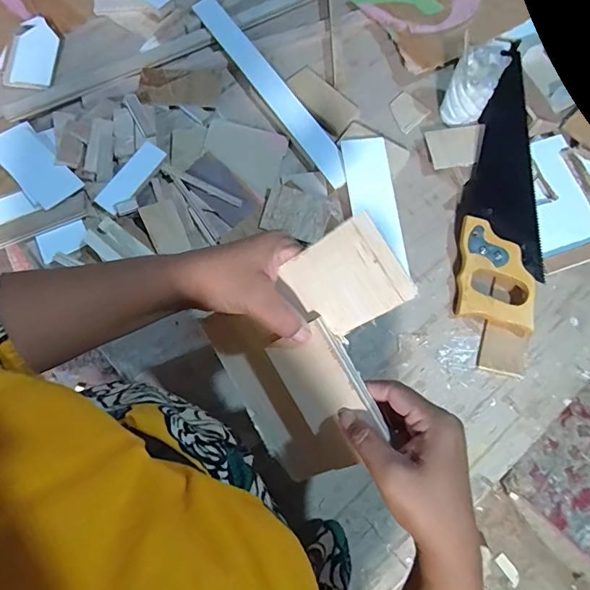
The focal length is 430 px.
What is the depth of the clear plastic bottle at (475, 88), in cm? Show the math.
Opposite edges: (495, 39), (449, 126)
Actual size: about 14.6 cm
Size in pixels = sqrt((495 - 449)^2 + (126 - 39)^2) = 98 px
Distance from the camera = focal length * actual size / size in pixels = 430 * 14.6 / 98 = 64.1 cm
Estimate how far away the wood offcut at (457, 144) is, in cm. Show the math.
Opposite edges: (424, 138), (484, 131)
Actual size: about 9.0 cm
Size in pixels = sqrt((484 - 424)^2 + (138 - 131)^2) = 60 px
Distance from the camera = focal length * actual size / size in pixels = 430 * 9.0 / 60 = 64.5 cm
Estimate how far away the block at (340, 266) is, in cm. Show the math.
Opposite edges: (304, 309), (392, 251)
Actual size: about 7.7 cm
Size in pixels = sqrt((392 - 304)^2 + (309 - 251)^2) = 105 px
Distance from the camera = focal length * actual size / size in pixels = 430 * 7.7 / 105 = 31.5 cm
